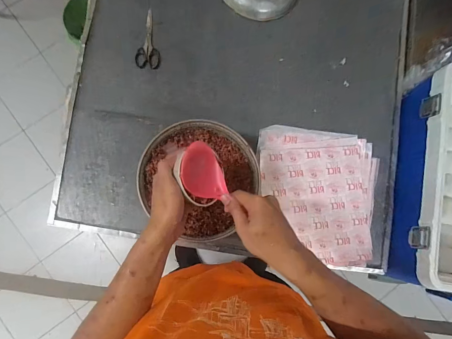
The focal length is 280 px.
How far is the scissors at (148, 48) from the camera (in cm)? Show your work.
Opposite edges: (148, 11), (159, 67)
Real span parallel to the image plane: about 13.8 cm
Span in pixels = sqrt((159 - 148)^2 + (67 - 11)^2) = 57 px
Distance from the camera = focal length * real span / span in pixels = 280 * 13.8 / 57 = 67.8 cm
